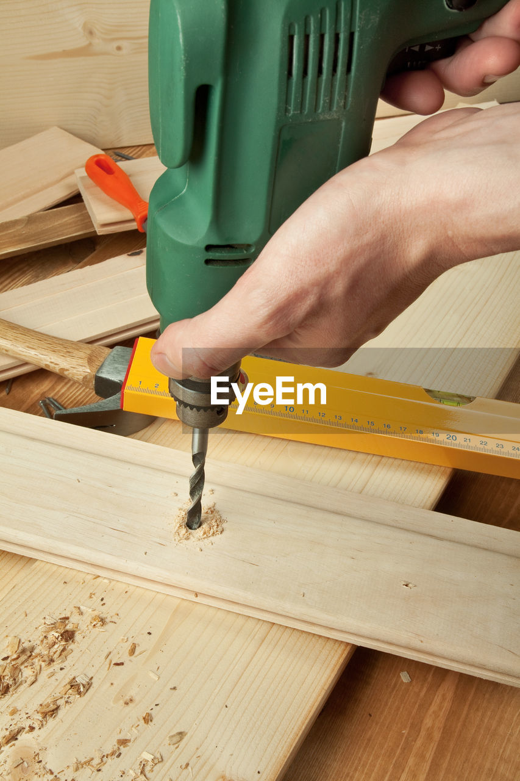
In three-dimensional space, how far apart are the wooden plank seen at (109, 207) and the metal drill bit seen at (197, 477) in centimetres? Straight line: 29.7 centimeters.
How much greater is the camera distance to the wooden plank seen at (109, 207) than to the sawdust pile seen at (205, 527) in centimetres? About 20.0 centimeters further away.
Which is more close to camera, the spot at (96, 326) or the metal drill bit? The metal drill bit sits closer.
